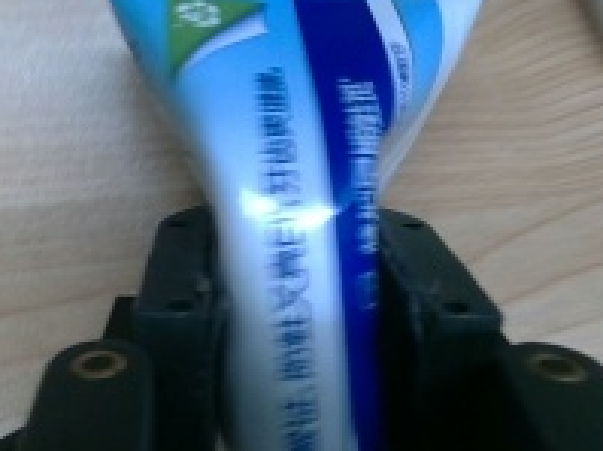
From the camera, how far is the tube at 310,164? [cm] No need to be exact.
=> approximately 8 centimeters
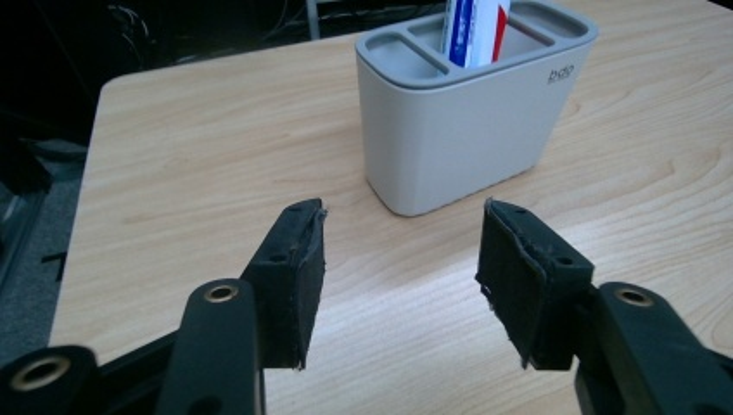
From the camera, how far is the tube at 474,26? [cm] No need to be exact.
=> approximately 23 centimeters
